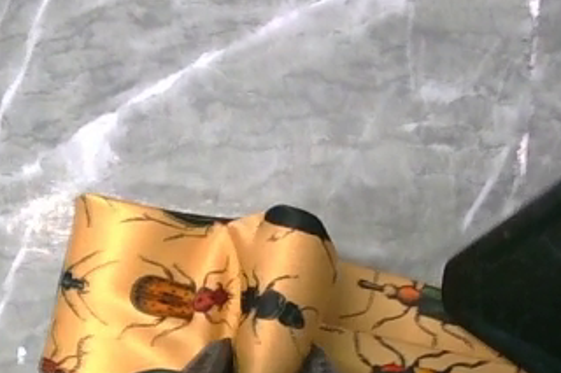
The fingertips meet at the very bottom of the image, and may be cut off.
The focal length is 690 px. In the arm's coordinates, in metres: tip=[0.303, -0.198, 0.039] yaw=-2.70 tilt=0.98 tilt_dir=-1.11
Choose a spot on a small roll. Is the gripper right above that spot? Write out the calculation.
Small roll: pixel (163, 293)
Going straight down, the gripper lands at: (266, 362)
Error right in the image ≈ -0.023 m
Error up in the image ≈ 0.015 m
Image right, in the arm's axes = (cos(yaw), sin(yaw)) = (cos(-2.70), sin(-2.70)) = (-0.904, -0.427)
Image up, in the arm's axes = (-sin(yaw), cos(yaw)) = (0.427, -0.904)
Move = error right × image right + error up × image up = -0.023 × (-0.904, -0.427) + 0.015 × (0.427, -0.904) = (0.027, -0.004) m
Goal = tip + move = (0.303, -0.198) + (0.027, -0.004) = (0.330, -0.202) m
Distance to move = √(0.027² + (-0.004)²) = 0.027 m
Lined up (within 0.02 m)? 0.027 ≥ 0.02, so no
